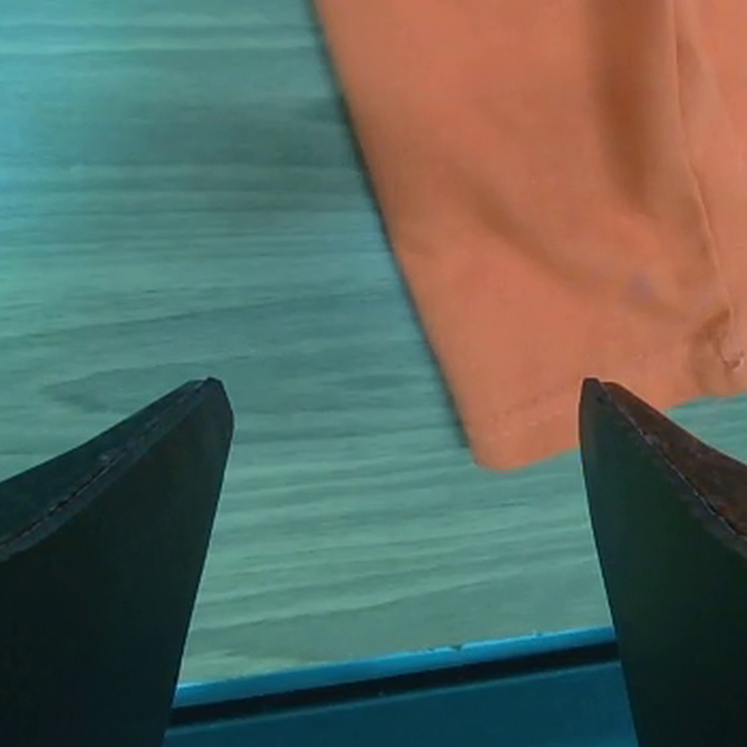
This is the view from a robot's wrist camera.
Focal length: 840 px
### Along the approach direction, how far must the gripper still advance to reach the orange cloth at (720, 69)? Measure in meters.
Roughly 0.084 meters.

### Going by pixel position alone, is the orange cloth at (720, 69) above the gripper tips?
Yes.

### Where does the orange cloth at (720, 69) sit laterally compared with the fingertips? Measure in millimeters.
Right by 73 millimeters.

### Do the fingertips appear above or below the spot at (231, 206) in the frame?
Below.

